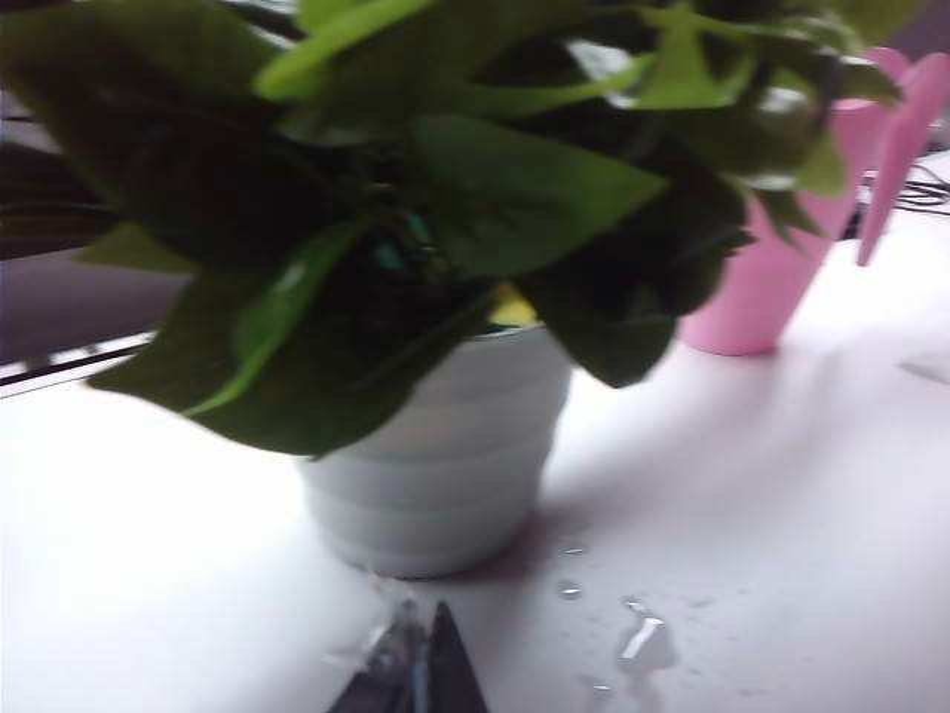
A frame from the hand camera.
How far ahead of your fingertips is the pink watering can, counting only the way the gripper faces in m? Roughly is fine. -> The pink watering can is 0.38 m ahead.
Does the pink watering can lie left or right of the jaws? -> It's right for the pink watering can.
